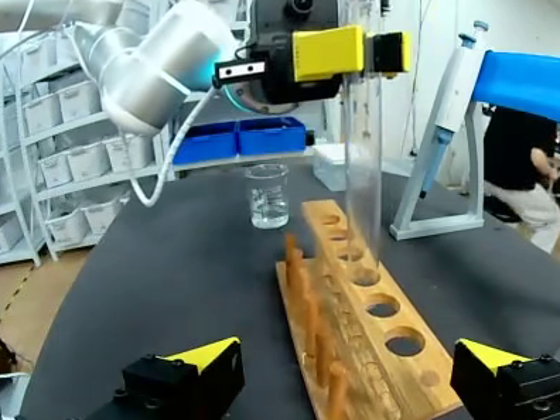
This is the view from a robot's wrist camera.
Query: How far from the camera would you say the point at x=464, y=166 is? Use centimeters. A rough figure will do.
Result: Approx. 255 centimeters.
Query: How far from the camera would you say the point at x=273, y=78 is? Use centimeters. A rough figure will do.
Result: Approx. 19 centimeters.
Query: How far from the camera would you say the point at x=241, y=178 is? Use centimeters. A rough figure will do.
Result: Approx. 68 centimeters.
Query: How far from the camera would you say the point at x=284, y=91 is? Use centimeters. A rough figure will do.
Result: Approx. 21 centimeters.
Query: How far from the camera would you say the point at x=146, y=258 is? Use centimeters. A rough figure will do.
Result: Approx. 40 centimeters.
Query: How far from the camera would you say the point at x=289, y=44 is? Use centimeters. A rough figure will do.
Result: Approx. 19 centimeters.
